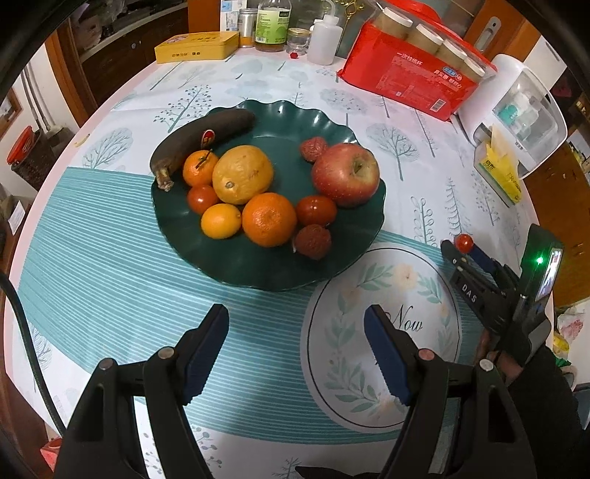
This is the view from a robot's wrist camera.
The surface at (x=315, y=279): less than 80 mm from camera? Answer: no
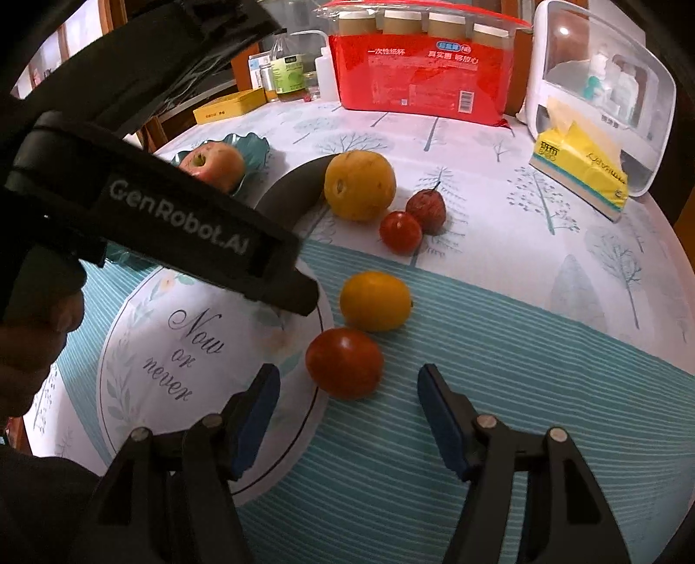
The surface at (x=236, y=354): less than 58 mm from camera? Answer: no
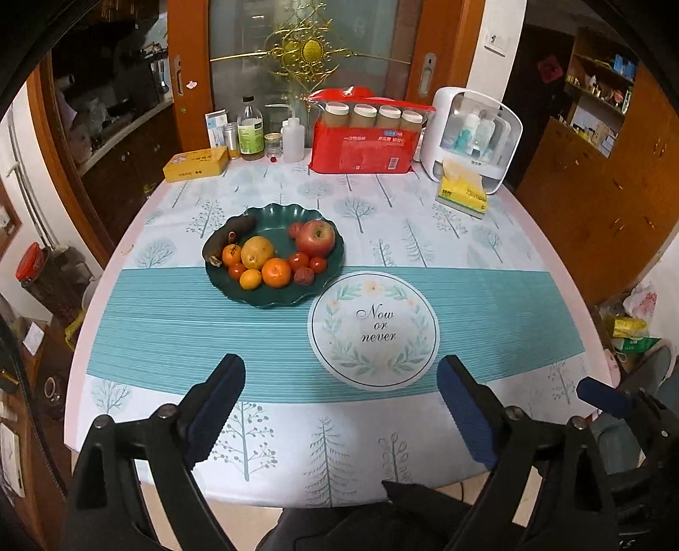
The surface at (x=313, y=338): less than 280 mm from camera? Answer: no
